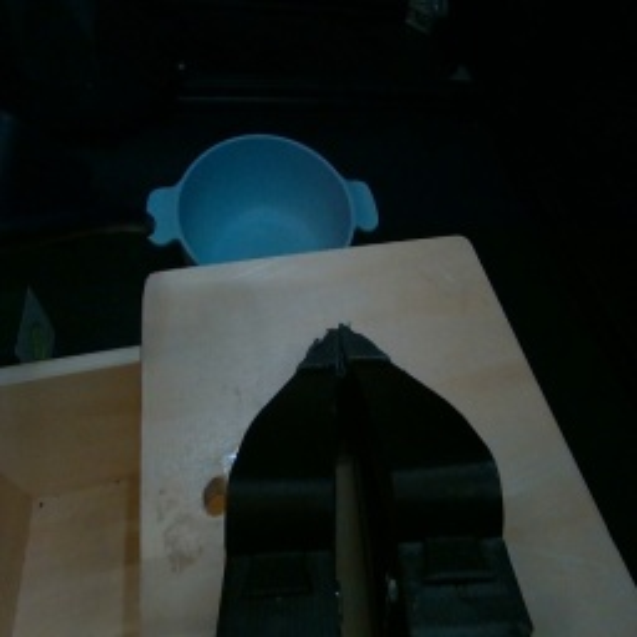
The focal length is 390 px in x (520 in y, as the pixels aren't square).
| the surface at (454,337) depth | 13.7 centimeters. |
| Euclidean distance the surface at (105,322) to the surface at (454,337) | 21.8 centimeters. |
| farther object (the surface at (103,334) | the surface at (265,162)) | The surface at (265,162). |
| the surface at (511,257) camera distance | 33.2 centimeters. |
